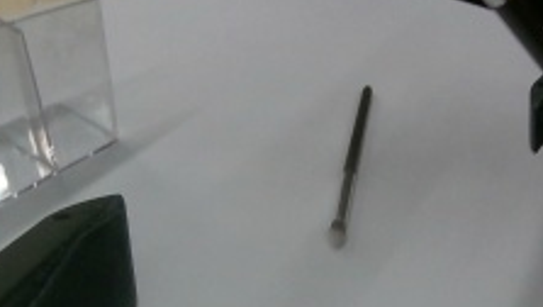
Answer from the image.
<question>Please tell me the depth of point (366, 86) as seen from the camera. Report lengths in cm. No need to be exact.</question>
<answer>37 cm</answer>
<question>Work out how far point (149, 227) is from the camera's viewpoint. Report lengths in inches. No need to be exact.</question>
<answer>10 in</answer>
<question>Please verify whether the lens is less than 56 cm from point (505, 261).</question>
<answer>Yes</answer>
